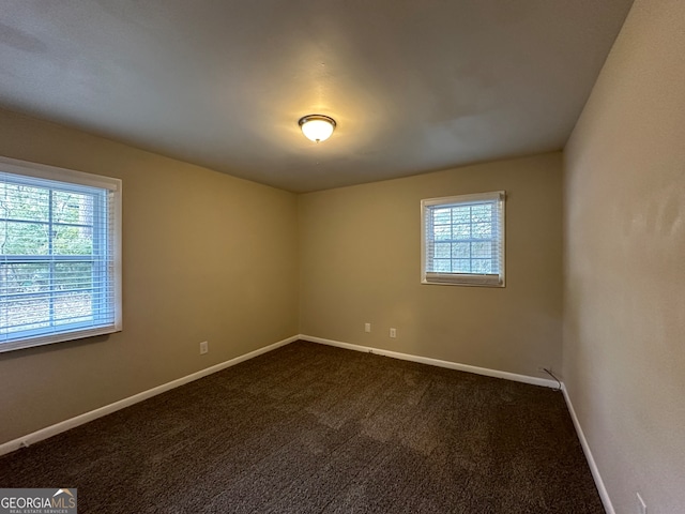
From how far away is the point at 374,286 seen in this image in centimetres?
412

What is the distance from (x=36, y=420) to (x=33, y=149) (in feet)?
6.61

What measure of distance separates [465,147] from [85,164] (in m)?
3.35

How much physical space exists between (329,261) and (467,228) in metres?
2.03

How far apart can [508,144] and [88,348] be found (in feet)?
13.5

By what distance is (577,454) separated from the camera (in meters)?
1.98

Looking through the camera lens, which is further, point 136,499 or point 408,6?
point 136,499

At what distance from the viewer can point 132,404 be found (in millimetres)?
2711

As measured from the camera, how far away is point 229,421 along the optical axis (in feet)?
8.04

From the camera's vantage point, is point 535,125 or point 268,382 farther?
point 268,382

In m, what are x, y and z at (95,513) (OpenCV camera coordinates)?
(-1.31, 1.36, 1.56)

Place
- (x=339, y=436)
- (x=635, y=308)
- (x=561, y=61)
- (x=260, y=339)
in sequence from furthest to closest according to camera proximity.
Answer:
1. (x=260, y=339)
2. (x=339, y=436)
3. (x=561, y=61)
4. (x=635, y=308)

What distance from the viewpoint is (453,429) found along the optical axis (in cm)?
231

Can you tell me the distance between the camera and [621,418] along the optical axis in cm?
141

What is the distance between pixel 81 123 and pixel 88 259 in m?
1.08

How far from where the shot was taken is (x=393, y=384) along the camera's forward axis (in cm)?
312

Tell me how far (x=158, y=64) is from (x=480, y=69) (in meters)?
1.76

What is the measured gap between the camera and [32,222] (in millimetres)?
2191

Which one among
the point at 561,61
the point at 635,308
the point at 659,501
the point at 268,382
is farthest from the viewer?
the point at 268,382

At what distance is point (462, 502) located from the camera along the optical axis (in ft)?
5.33

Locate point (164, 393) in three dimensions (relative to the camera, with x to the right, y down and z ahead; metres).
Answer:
(-1.78, 1.37, 2.94)

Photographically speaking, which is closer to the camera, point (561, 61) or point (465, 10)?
point (465, 10)

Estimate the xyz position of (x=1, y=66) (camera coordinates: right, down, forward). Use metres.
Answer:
(-1.86, -1.04, 1.60)
